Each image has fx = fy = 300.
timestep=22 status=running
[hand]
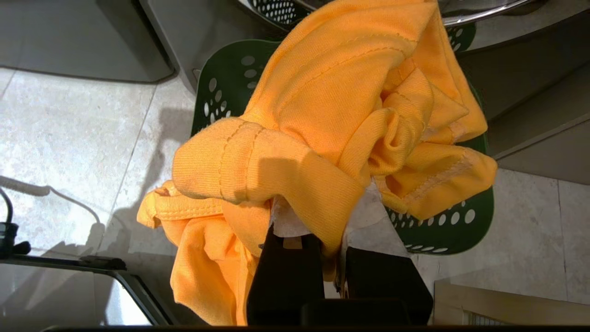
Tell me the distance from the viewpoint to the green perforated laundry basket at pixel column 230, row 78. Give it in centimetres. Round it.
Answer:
46
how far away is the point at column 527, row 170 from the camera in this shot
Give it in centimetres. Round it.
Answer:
70
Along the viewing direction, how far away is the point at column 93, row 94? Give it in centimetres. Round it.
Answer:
72
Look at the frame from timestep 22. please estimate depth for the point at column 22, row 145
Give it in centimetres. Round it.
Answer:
67
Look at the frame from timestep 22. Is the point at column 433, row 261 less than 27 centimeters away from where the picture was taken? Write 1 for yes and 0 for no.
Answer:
0
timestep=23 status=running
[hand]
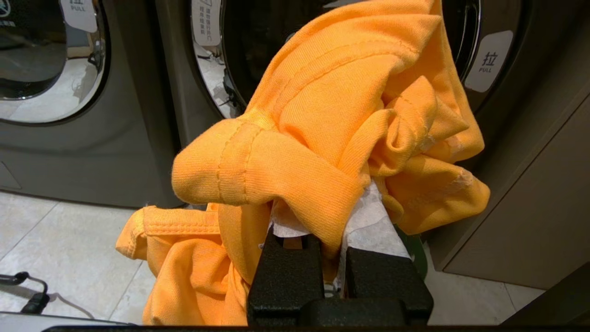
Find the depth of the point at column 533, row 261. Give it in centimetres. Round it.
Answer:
78
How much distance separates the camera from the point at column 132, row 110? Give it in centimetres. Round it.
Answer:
68
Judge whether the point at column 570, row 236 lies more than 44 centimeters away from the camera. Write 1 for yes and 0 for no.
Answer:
1
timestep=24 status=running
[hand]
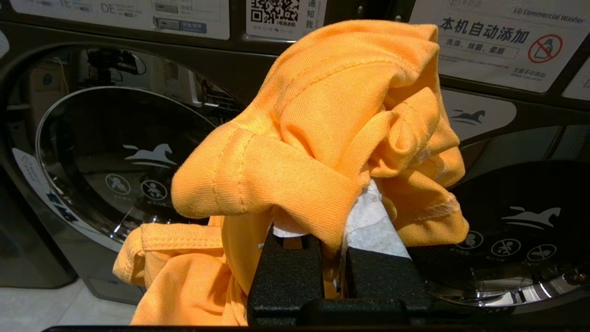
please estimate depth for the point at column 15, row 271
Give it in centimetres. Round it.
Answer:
90
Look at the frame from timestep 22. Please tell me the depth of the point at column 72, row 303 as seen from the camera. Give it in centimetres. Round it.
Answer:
37
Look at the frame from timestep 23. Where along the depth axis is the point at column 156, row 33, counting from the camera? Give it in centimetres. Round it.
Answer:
59
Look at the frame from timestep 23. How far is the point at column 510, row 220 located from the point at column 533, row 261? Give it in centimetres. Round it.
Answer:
19
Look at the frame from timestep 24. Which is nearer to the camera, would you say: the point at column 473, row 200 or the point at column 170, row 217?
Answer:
point at column 473, row 200
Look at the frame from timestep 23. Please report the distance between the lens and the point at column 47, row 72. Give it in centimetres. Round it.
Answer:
62
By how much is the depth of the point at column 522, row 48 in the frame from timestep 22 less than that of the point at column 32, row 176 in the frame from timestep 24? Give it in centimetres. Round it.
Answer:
22
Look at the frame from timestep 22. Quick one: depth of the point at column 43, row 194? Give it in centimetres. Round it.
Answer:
64
